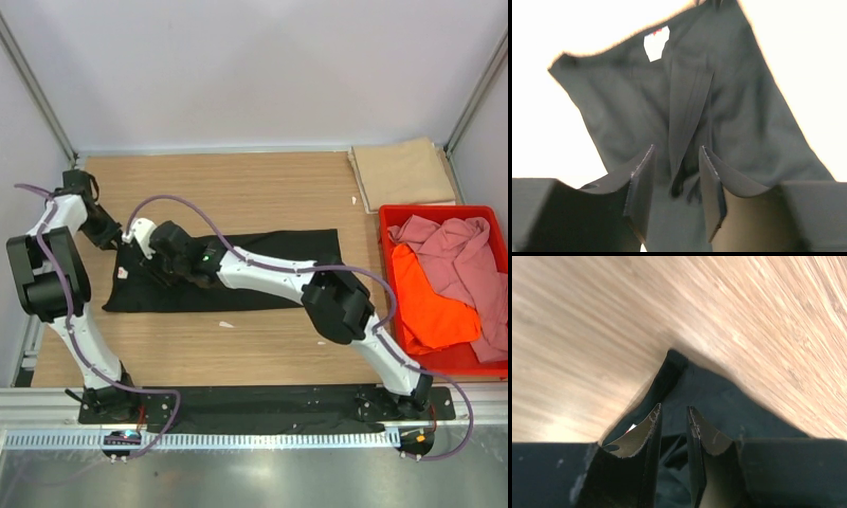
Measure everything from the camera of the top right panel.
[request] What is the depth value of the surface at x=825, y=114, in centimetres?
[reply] The depth is 23.4 cm.
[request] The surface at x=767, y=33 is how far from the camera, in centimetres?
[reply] Close to 23.8 cm.
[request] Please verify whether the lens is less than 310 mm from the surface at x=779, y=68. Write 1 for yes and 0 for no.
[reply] 1
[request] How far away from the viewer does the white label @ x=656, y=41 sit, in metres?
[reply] Maybe 0.231 m.
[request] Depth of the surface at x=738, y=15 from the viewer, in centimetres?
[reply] Its depth is about 23.4 cm.
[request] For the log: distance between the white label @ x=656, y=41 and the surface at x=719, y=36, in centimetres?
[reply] They're about 7.2 cm apart.
